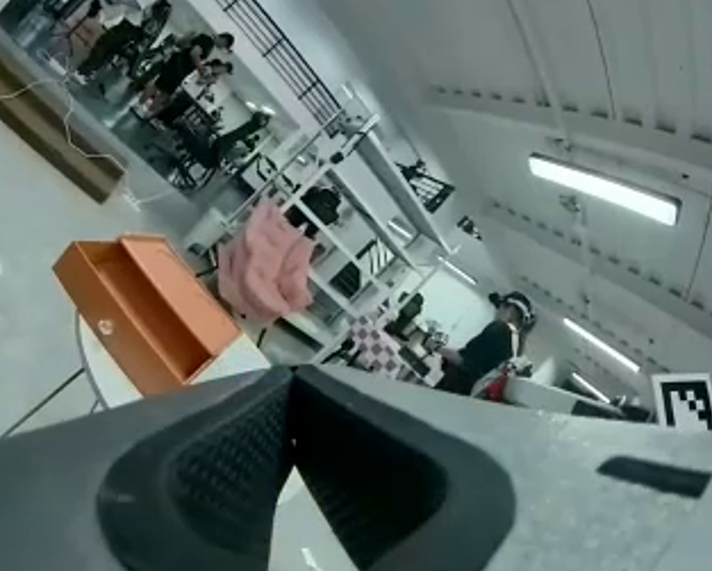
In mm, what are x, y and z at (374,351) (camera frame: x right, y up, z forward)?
(123, -437, 2354)

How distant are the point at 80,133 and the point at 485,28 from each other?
3257 mm

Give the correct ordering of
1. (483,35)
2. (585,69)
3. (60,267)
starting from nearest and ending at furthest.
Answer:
(60,267)
(585,69)
(483,35)

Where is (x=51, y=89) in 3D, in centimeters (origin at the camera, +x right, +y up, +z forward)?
(-234.9, 141.8, 171.9)

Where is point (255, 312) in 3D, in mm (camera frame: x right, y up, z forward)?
(-666, -201, 2299)

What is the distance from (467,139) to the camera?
377.4 centimetres

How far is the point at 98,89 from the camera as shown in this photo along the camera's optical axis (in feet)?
9.12

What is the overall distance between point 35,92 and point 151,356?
2.74 meters

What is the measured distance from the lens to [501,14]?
192.7 centimetres

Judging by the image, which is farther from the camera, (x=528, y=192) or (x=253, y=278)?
(x=528, y=192)

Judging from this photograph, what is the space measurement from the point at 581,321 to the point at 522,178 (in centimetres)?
275.5

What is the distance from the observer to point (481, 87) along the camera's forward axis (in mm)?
2816

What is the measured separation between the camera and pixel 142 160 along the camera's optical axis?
251.5 cm

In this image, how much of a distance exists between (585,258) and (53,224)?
470.1cm

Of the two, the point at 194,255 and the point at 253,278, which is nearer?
the point at 253,278

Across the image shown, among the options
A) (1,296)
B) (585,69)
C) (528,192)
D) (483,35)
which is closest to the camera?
(1,296)

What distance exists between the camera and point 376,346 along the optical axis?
2.37 meters

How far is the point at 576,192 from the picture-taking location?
9.065ft

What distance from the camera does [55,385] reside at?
90.0 centimetres

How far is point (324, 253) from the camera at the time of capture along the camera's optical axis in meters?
6.40

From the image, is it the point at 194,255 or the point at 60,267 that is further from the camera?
the point at 194,255

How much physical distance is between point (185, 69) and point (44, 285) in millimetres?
4109

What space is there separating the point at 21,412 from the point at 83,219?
4.480 feet
